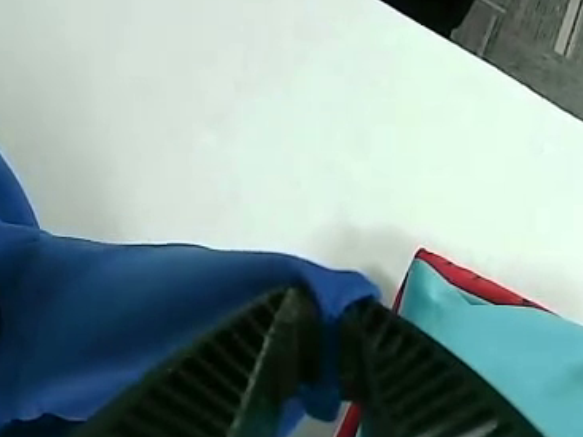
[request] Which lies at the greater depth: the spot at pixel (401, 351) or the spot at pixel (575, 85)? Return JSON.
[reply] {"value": "spot at pixel (575, 85)"}
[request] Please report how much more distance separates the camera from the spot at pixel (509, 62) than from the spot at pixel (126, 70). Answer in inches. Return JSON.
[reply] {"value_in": 35.9}
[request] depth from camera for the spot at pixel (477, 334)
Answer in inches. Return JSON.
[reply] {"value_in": 11.0}
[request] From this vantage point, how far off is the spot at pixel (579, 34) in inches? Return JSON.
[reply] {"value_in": 52.2}
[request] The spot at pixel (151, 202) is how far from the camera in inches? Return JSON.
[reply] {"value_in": 13.4}
